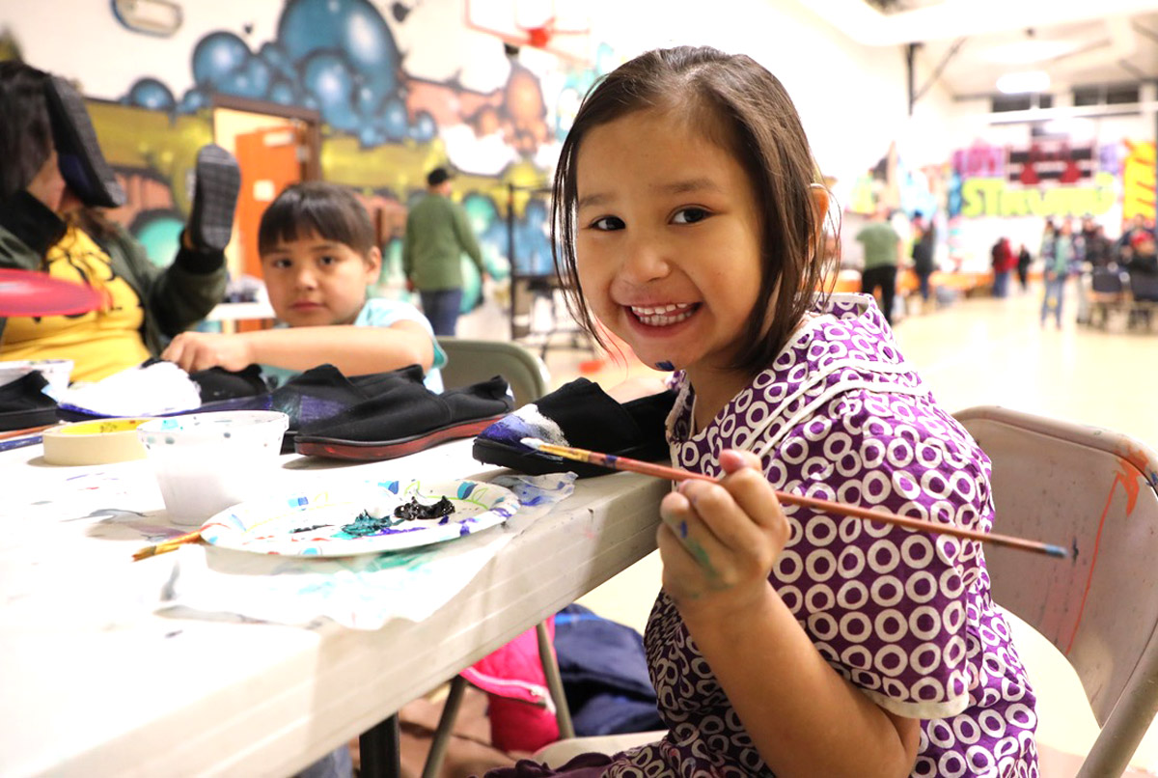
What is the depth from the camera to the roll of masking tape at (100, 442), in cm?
97.3
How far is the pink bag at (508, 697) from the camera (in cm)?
168.3
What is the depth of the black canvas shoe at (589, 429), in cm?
90.9
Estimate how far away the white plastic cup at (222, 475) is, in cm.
71.9
